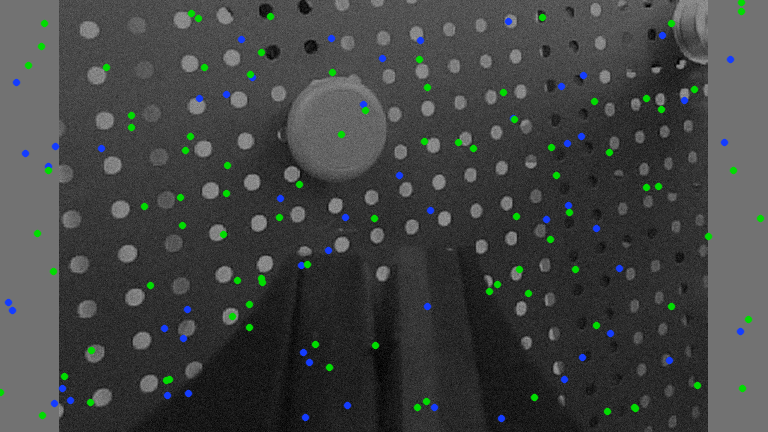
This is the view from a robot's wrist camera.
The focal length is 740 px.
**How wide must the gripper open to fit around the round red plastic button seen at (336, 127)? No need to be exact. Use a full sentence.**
The real-world width of the round red plastic button seen at (336, 127) is close to 4 centimetres.

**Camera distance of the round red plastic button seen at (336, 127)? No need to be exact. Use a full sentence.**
The distance between the lens and the round red plastic button seen at (336, 127) is 27 centimetres.

